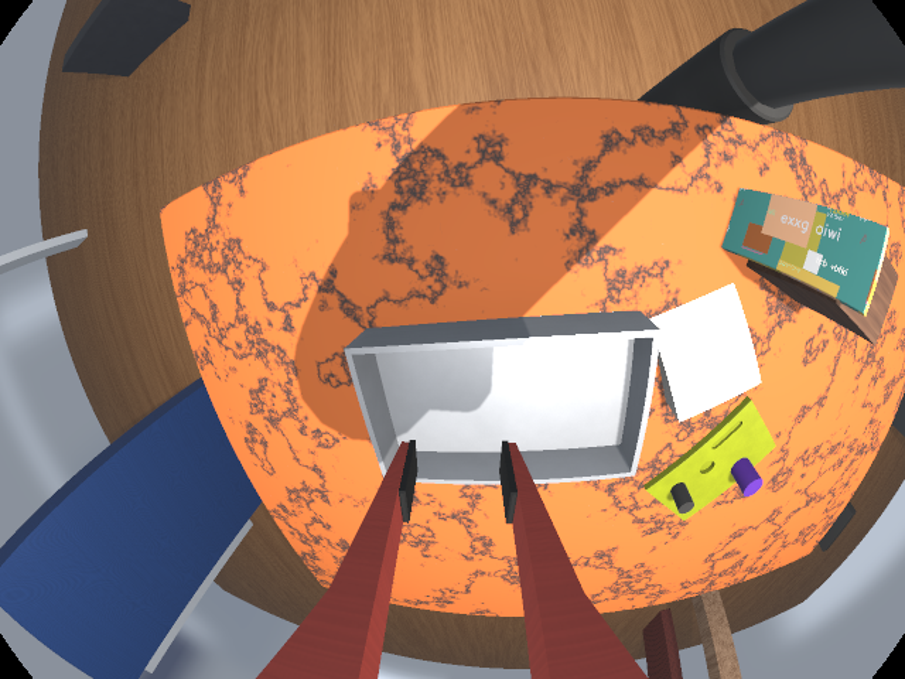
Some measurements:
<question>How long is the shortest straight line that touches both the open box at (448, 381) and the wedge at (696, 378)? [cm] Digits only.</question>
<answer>0.9</answer>
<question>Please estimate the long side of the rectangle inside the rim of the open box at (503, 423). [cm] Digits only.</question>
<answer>22.7</answer>
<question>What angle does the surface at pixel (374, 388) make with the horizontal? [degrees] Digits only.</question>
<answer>90</answer>
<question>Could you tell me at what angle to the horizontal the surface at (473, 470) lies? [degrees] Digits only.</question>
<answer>90</answer>
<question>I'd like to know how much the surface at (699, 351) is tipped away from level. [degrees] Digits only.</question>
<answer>22</answer>
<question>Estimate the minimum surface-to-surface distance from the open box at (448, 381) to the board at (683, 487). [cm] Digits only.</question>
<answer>7.3</answer>
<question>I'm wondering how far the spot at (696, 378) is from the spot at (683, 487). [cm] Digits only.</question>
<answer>15.0</answer>
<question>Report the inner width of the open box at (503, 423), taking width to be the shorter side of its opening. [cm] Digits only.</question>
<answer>13.0</answer>
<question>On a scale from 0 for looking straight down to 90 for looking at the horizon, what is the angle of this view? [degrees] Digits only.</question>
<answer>24</answer>
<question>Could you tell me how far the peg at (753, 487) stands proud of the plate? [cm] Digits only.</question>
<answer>3.8</answer>
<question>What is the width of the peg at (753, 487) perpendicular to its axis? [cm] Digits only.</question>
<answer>2.8</answer>
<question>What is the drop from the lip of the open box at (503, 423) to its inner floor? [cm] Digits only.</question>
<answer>4.1</answer>
